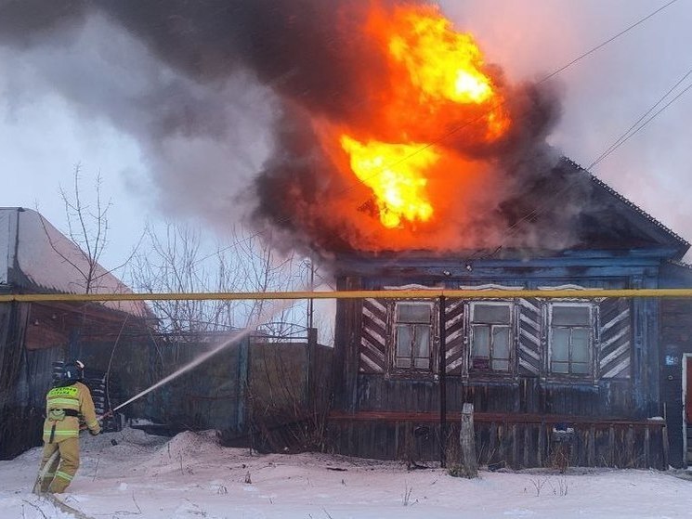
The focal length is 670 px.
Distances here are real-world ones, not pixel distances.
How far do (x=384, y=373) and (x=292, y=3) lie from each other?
23.3 feet

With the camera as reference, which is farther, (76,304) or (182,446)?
(76,304)

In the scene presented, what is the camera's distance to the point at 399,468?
942 centimetres

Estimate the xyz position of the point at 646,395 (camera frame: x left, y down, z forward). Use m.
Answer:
(-5.18, 2.34, 11.57)

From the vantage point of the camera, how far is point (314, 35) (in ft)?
40.9

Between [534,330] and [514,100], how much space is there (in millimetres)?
4238

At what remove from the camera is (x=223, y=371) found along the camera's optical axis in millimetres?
11577

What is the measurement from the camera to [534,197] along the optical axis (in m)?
12.4

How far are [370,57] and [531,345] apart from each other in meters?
6.05

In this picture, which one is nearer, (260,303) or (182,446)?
(182,446)

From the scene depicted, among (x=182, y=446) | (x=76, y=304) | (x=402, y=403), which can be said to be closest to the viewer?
(x=182, y=446)

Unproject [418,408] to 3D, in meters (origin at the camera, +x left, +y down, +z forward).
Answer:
(-1.33, 2.74, 12.25)

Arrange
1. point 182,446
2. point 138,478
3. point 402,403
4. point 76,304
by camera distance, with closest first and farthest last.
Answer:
point 138,478 → point 182,446 → point 402,403 → point 76,304

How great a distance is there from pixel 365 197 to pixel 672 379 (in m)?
6.45

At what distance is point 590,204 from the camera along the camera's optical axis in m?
12.1

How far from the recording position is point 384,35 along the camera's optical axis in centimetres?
1213

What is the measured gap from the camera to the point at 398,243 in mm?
12477

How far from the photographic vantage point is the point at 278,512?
245 inches

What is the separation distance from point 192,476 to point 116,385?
12.6 feet

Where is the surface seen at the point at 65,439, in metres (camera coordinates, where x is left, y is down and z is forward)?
(3.20, 2.05, 7.63)

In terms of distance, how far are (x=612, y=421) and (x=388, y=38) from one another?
25.3 ft

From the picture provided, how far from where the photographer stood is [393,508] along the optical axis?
6477 millimetres
